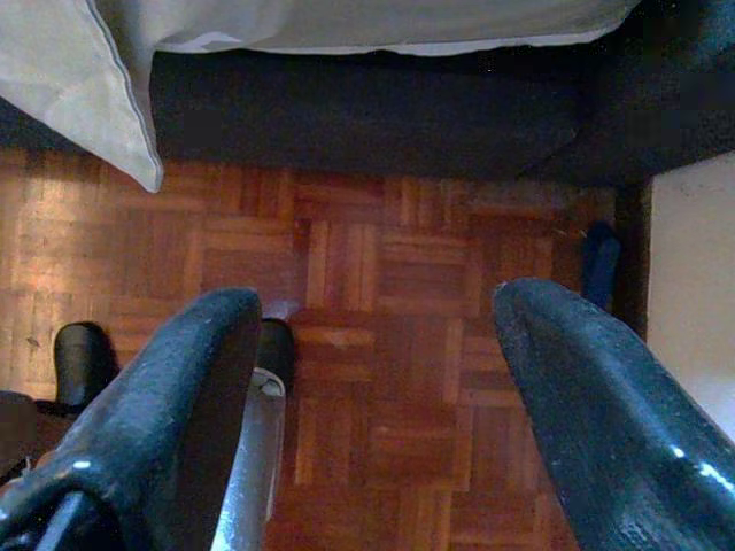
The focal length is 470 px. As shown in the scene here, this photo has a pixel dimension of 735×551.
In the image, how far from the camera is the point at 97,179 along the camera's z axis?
650 mm

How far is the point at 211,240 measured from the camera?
66.4cm

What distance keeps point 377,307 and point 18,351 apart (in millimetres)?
505

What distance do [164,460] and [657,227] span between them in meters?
0.753

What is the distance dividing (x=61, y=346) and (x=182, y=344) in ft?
2.276

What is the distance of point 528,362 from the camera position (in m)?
0.086

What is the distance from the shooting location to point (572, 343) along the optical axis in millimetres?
71

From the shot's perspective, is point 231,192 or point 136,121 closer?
point 136,121

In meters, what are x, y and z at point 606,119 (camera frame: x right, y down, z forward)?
(0.243, -0.151, 0.461)

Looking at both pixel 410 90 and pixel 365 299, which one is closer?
pixel 410 90

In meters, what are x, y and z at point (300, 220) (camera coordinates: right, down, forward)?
(-0.096, -0.073, 0.685)

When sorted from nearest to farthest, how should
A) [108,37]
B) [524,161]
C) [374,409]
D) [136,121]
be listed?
1. [108,37]
2. [136,121]
3. [524,161]
4. [374,409]

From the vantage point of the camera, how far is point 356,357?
69.0cm

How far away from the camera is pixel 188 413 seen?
61 mm

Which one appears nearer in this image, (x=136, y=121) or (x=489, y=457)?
(x=136, y=121)

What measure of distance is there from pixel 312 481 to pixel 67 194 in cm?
54.2

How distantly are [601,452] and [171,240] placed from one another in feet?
2.205

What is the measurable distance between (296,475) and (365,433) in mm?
118

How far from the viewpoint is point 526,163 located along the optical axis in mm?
606

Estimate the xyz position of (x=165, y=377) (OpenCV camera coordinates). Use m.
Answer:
(-0.027, 0.015, 0.063)

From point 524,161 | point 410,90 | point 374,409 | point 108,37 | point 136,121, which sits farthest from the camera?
point 374,409

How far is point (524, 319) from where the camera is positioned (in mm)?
88

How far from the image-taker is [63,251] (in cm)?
64.6
